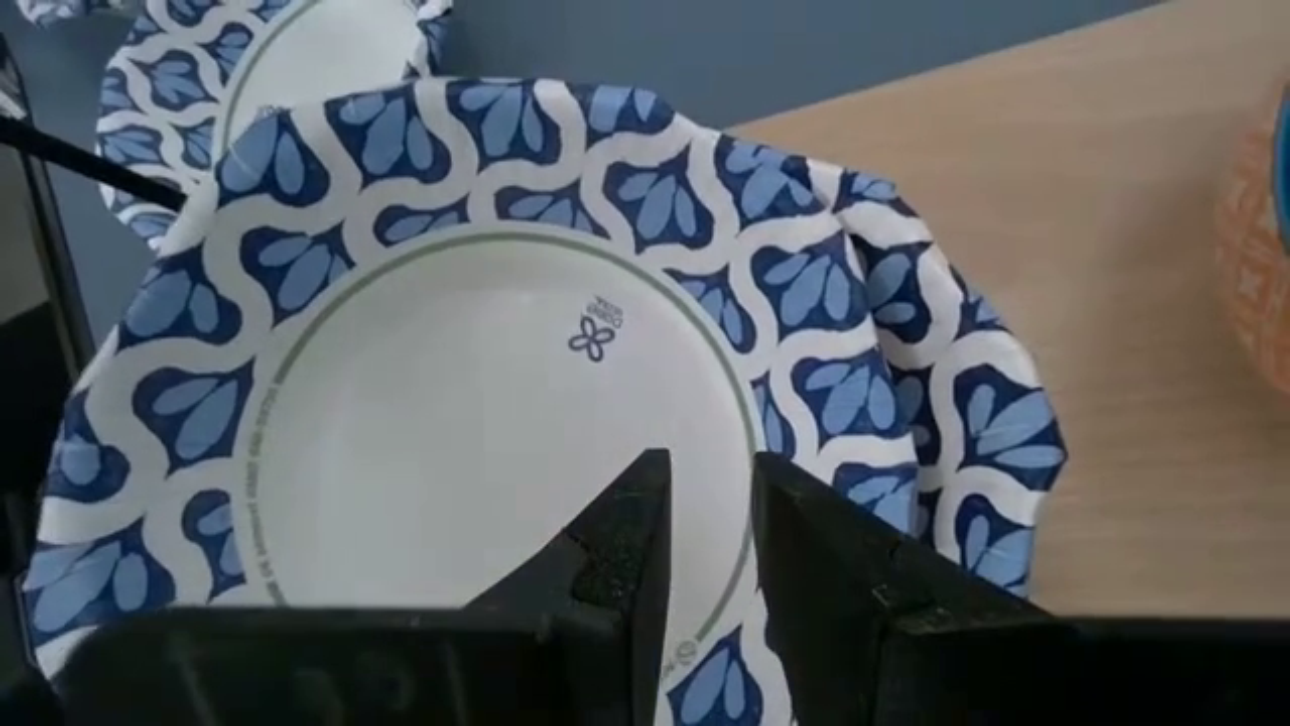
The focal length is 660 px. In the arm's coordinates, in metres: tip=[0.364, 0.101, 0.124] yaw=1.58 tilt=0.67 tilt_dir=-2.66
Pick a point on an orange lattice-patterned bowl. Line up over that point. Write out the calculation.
Orange lattice-patterned bowl: at (1256, 188)
Spot straight below the gripper: (791, 493)
Error right in the image ≈ 0.094 m
Error up in the image ≈ 0.052 m
Image right, in the arm's axes = (cos(yaw), sin(yaw)) = (cos(1.58), sin(1.58)) = (-0.009, 1.000)
Image up, in the arm's axes = (-sin(yaw), cos(yaw)) = (-1.000, -0.009)
Move = error right × image right + error up × image up = 0.094 × (-0.009, 1.000) + 0.052 × (-1.000, -0.009) = (-0.053, 0.094) m
Target = tip + move = (0.364, 0.101) + (-0.053, 0.094) = (0.311, 0.195) m
Length of the move = √((-0.053)² + 0.094²) = 0.108 m
Lined up before the move (within 0.02 m)? 0.108 ≥ 0.02, so no
